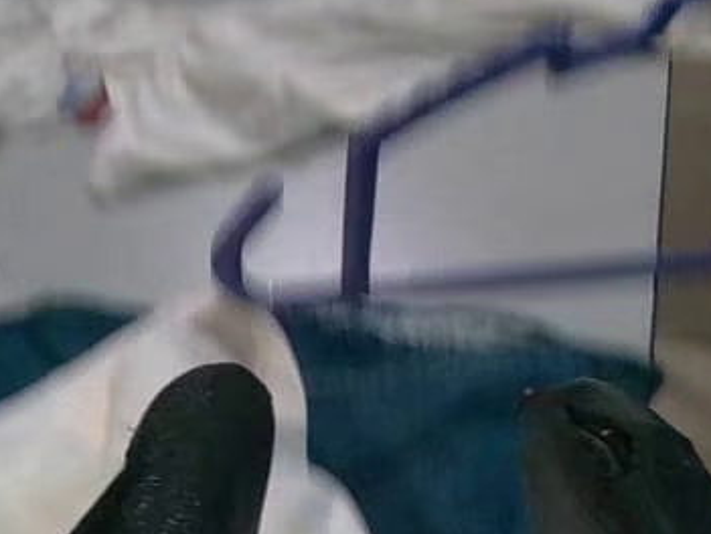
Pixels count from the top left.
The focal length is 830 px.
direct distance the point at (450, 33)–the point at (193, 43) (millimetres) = 157
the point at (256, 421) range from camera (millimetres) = 88
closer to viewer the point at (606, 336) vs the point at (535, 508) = point at (535, 508)
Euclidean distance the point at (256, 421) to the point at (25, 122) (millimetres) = 518
